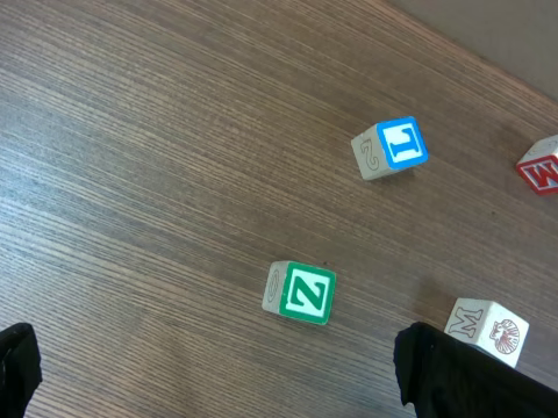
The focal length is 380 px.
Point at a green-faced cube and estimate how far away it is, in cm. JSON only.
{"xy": [299, 290], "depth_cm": 20.8}
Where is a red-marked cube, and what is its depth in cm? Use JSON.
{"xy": [555, 166], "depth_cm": 26.6}
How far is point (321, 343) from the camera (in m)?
0.238
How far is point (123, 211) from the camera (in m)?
0.229
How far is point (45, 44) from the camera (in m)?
0.239
